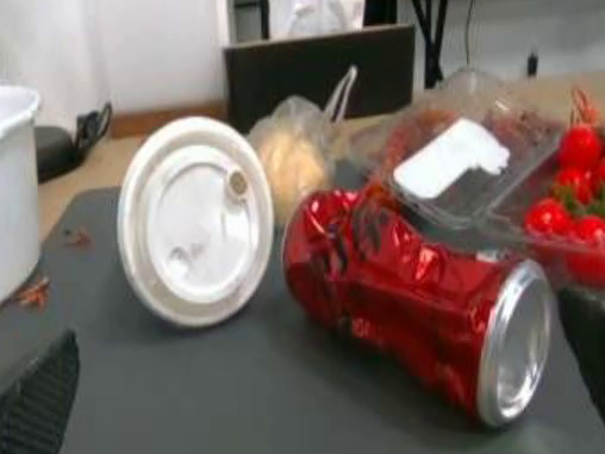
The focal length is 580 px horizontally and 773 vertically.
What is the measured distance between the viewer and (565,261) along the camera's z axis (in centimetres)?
34.0

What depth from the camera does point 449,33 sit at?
2.91 meters

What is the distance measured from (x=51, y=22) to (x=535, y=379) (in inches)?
27.80

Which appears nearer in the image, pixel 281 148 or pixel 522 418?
pixel 522 418

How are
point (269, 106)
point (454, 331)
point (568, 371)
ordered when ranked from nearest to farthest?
1. point (454, 331)
2. point (568, 371)
3. point (269, 106)

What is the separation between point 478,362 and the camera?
0.23 m

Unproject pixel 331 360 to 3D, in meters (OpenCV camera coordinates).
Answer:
(0.014, 0.053, 0.304)

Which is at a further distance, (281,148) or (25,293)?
(281,148)

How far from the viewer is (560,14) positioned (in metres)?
2.97

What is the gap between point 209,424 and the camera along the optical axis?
268 millimetres

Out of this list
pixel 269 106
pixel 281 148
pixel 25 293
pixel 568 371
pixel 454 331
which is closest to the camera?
pixel 454 331

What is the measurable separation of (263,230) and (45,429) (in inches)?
9.43

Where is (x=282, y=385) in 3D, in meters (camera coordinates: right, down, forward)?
(-0.011, 0.060, 0.289)

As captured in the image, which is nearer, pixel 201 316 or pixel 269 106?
pixel 201 316

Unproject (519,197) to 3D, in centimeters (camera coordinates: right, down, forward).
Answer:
(14.1, -1.4, 39.4)

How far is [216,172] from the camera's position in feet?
1.07

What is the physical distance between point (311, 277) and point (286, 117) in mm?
187

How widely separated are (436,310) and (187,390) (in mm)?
127

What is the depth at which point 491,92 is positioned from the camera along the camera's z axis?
53.8cm

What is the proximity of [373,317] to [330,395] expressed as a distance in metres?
0.04

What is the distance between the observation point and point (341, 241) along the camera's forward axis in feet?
1.02

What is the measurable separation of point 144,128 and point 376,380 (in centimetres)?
53.9

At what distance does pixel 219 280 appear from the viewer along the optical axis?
327 millimetres
